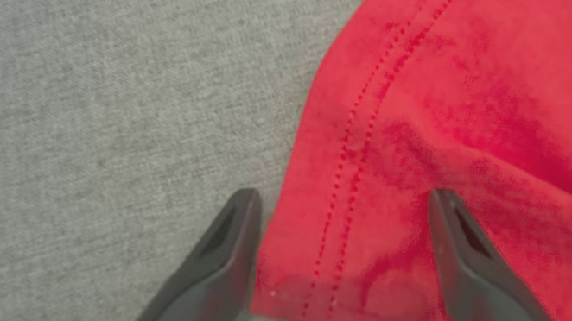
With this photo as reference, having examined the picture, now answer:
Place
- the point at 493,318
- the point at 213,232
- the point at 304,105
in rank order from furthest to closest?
1. the point at 304,105
2. the point at 213,232
3. the point at 493,318

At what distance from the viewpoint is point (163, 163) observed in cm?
10.9

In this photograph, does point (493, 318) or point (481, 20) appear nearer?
point (493, 318)

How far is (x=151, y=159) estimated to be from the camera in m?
0.110

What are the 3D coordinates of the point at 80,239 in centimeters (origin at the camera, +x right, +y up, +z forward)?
(-5.0, -1.9, 10.6)

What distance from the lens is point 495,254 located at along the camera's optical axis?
78 mm

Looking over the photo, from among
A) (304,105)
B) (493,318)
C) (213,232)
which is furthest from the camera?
(304,105)

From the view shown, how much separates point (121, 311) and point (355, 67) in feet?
0.270

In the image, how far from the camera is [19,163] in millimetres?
115

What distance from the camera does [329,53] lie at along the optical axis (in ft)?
0.363

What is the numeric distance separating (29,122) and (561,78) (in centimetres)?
14.0

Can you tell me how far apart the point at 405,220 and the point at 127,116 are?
0.252ft

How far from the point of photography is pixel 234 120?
110 mm

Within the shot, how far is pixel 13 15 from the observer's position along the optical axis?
5.18 inches

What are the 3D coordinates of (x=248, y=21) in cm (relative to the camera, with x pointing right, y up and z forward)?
(-1.0, 3.9, 11.9)

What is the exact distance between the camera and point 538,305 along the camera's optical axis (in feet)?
0.218

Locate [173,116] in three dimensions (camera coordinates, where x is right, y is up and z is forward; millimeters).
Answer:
(-29, 12, 113)

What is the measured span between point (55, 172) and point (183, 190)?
0.115ft

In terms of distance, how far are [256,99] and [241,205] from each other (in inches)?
1.23

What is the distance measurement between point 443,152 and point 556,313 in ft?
0.146

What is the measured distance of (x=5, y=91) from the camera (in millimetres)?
123

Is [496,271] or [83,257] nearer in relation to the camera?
[496,271]

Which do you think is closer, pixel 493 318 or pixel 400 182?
pixel 493 318
